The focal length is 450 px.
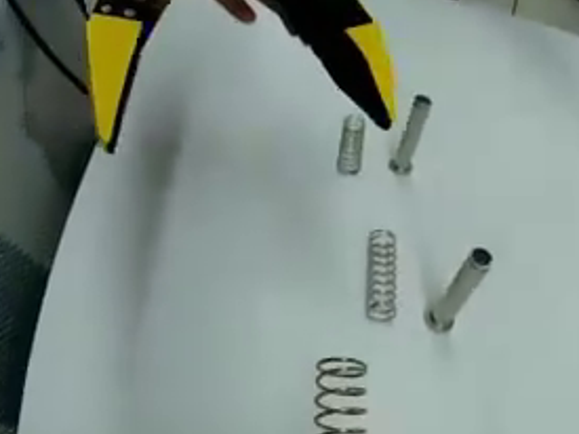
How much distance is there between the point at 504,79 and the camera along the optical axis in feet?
1.40

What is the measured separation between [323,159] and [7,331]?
0.761ft

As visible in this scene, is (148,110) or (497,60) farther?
(497,60)

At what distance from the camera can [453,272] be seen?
9.79 inches

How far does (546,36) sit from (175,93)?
54.3cm

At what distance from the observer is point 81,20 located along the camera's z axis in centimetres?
31.2

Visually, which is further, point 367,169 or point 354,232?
point 367,169

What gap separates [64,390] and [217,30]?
0.36m

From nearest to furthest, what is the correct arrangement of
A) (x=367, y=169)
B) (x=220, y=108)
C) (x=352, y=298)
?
(x=352, y=298), (x=367, y=169), (x=220, y=108)

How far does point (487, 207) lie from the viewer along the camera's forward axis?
0.949 ft

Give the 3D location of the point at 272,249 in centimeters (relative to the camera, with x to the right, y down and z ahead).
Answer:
(-0.9, 1.8, 24.9)

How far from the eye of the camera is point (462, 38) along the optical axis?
47.9 cm

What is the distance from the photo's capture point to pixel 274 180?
28.6 centimetres

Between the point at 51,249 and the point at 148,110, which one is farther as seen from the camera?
the point at 148,110

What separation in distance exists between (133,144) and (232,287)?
140mm

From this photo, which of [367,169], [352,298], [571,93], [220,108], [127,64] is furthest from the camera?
[571,93]

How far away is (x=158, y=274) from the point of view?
233mm

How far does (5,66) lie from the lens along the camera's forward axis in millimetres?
242

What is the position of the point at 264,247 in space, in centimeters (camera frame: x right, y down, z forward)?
(-1.4, 1.7, 25.0)

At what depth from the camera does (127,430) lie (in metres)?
0.18

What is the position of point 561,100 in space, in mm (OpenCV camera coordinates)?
(295, -141, 420)

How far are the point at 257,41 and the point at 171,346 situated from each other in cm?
31.4
